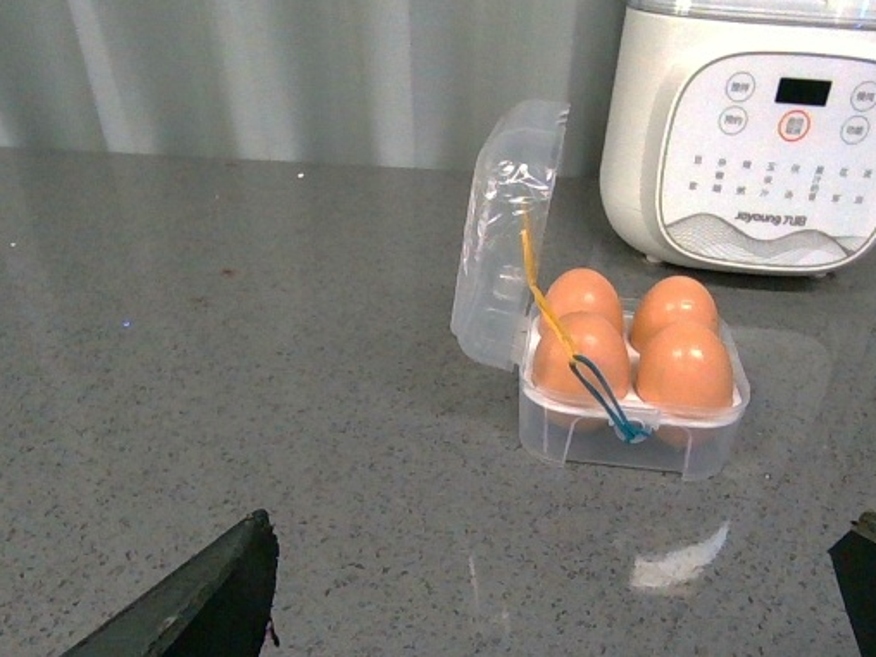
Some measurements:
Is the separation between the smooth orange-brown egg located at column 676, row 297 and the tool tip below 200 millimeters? no
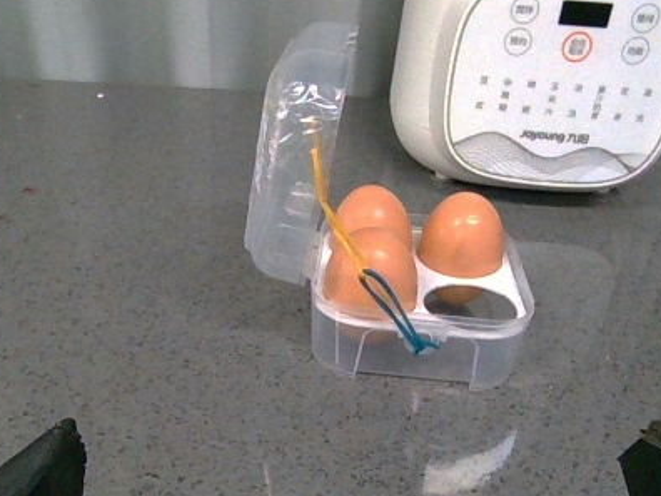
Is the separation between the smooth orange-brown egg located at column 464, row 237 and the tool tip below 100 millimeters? no
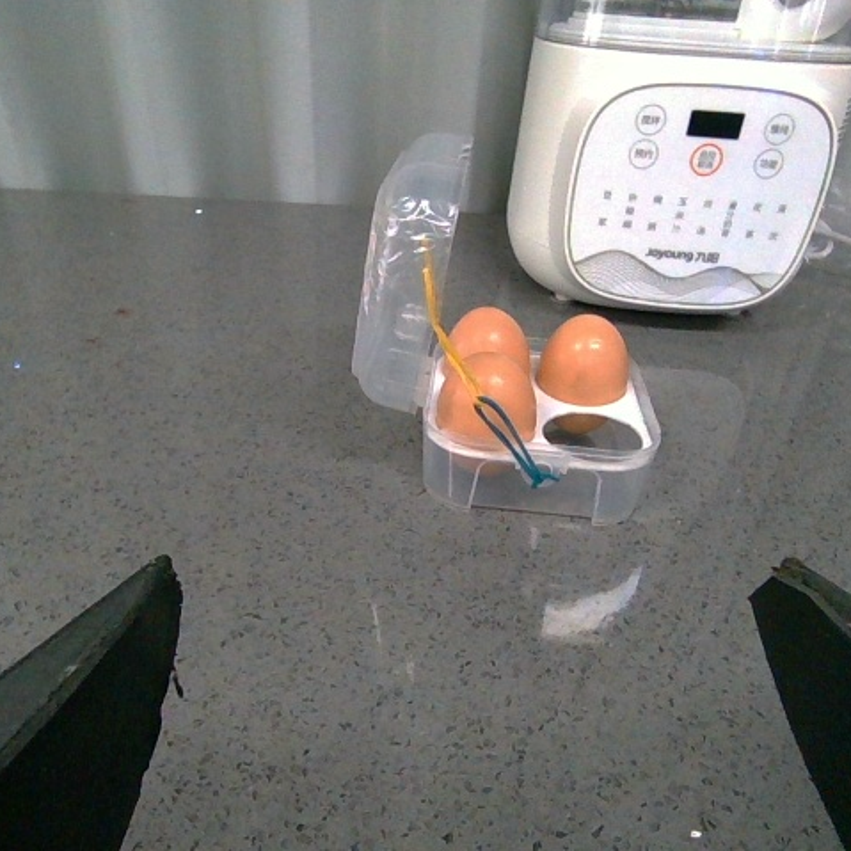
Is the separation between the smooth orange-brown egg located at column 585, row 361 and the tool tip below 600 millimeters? yes
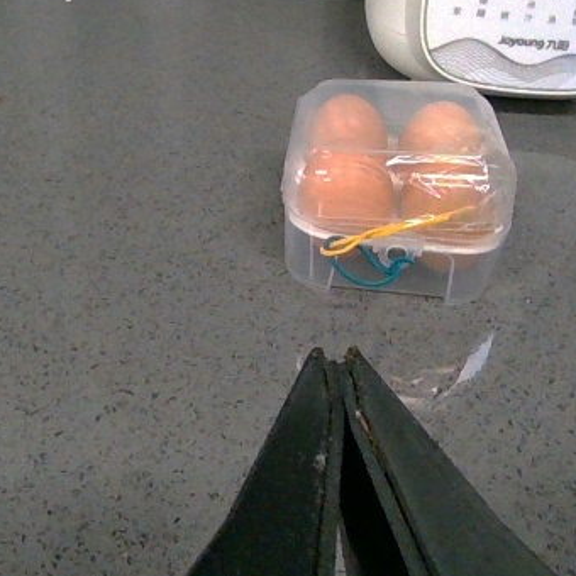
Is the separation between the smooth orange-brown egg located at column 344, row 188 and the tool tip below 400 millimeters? yes
